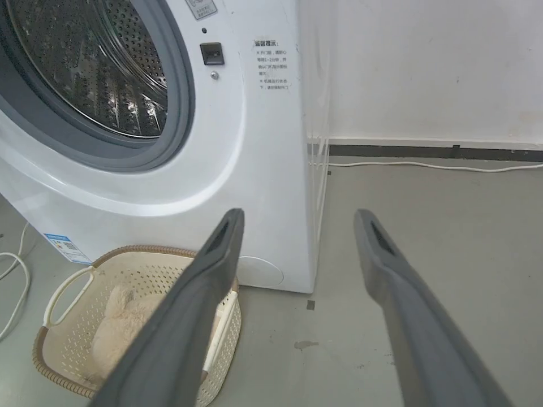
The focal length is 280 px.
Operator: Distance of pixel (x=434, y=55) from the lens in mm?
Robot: About 665 mm.
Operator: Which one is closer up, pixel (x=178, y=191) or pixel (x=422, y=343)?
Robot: Pixel (x=422, y=343).
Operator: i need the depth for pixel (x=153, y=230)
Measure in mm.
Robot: About 519 mm.
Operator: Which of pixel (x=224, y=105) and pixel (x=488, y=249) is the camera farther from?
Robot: Pixel (x=488, y=249).
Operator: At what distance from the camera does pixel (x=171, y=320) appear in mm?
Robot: About 67 mm.
